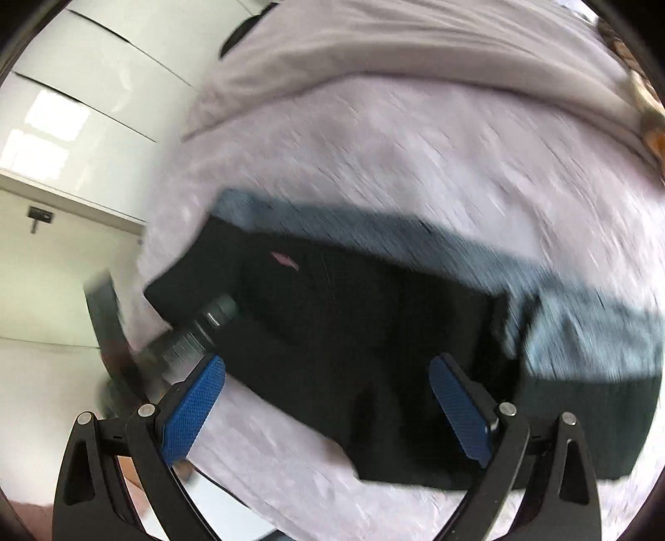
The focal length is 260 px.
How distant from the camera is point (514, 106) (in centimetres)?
17.5

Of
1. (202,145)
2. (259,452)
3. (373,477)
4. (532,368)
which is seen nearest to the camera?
(532,368)

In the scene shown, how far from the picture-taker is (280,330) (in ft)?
0.750

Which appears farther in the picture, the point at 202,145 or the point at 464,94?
the point at 202,145

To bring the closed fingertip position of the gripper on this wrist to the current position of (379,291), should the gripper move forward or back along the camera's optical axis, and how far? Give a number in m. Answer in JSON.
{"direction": "forward", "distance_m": 0.066}

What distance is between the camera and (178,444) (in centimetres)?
6.2

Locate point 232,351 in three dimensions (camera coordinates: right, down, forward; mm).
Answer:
(-102, 72, 248)

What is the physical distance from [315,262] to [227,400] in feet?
0.614

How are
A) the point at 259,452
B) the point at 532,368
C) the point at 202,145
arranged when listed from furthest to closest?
1. the point at 202,145
2. the point at 259,452
3. the point at 532,368

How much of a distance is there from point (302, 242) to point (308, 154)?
0.111 meters

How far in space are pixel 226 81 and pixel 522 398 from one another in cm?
56.2

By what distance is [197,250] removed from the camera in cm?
29.7

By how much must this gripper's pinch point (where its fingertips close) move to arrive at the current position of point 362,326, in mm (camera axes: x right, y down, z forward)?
(24, -2, 70)

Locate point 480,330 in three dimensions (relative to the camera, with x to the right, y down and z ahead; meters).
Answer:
(0.105, 0.033, 0.153)

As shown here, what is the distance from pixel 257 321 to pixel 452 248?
0.187m

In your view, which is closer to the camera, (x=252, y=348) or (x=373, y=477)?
(x=373, y=477)

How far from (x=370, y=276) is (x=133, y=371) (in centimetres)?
20.7

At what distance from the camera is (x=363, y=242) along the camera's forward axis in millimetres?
198

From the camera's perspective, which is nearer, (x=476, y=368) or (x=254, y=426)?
(x=476, y=368)

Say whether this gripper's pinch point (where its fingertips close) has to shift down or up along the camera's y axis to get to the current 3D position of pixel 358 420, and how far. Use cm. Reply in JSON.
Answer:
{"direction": "down", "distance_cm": 7.6}

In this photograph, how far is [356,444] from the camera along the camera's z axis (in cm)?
18.2

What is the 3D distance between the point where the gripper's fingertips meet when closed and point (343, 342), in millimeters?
76

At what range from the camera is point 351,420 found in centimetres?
18.9

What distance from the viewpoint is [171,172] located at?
389 millimetres

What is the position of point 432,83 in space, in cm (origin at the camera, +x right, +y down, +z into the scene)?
(12.0, -23.3, 21.4)

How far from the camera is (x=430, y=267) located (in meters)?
0.174

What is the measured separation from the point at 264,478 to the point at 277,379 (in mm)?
133
